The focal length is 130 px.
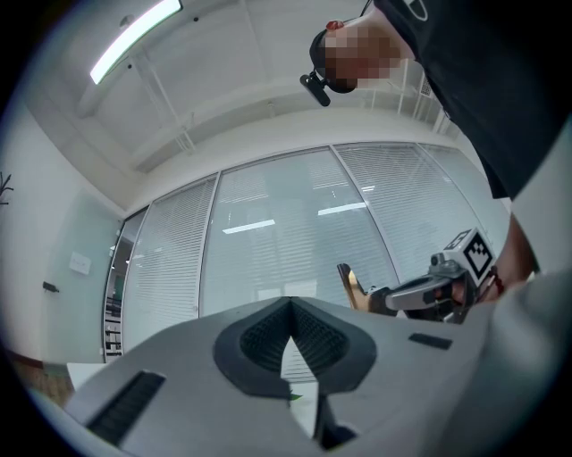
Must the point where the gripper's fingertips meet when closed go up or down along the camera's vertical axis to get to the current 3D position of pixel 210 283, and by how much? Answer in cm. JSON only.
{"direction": "down", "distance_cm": 26.2}

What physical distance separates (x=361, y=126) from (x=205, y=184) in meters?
1.804

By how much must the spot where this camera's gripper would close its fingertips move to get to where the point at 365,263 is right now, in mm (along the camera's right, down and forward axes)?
(392, 117, 506)

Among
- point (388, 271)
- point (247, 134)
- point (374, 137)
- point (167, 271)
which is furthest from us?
point (247, 134)

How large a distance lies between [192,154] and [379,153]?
220.8 cm

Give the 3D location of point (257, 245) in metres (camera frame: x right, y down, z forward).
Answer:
(-0.168, 0.086, 0.766)

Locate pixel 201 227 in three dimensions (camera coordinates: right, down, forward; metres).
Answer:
(-0.628, -0.023, 0.897)

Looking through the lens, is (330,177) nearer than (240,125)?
Yes

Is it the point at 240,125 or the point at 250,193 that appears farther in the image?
the point at 240,125

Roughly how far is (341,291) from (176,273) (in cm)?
103.6

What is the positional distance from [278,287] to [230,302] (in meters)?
0.281

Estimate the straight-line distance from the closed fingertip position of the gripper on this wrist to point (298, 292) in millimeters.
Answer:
568

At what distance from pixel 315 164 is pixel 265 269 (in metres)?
0.851

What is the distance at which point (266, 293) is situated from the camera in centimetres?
64.2

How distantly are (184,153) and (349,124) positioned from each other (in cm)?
229.1

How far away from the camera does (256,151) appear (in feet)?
3.890

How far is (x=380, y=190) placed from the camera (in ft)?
2.595

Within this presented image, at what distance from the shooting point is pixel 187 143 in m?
1.465

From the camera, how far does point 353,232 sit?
0.699m

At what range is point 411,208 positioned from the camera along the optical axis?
27.42 inches

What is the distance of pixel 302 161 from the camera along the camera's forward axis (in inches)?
40.47

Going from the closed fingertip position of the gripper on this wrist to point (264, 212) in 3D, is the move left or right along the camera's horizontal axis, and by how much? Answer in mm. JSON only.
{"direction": "left", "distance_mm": 155}

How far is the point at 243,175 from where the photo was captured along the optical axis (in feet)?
3.509

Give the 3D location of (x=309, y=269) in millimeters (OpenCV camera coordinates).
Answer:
(115, 196, 658)

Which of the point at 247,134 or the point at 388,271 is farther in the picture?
the point at 247,134

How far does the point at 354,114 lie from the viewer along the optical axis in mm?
1375

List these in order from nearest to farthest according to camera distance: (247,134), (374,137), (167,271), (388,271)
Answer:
1. (388,271)
2. (167,271)
3. (374,137)
4. (247,134)
